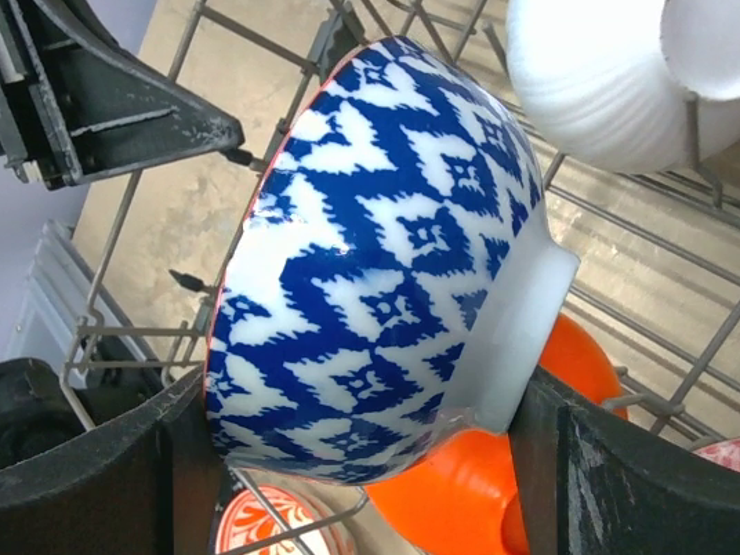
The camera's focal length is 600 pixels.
the blue-patterned bowl at <395, 290> aperture needed - 6.5 cm
more remote of the blue-patterned bowl at <395, 290> and the white bowl at <634, 39> - the white bowl
Euclidean the blue-patterned bowl at <395, 290>–the white bowl at <634, 39> - 15.2 cm
